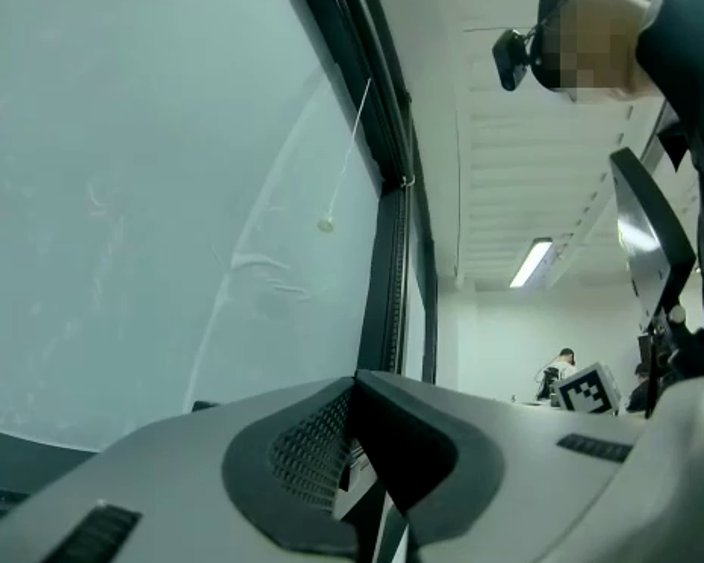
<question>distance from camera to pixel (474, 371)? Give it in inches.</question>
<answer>112.6</answer>
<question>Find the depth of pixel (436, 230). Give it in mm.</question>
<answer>2564</answer>
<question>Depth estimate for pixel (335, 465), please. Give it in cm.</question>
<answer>9.1</answer>
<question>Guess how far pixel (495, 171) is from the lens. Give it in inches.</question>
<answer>70.2</answer>
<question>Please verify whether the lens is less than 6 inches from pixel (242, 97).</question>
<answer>No.</answer>
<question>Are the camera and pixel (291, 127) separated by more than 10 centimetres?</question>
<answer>Yes.</answer>
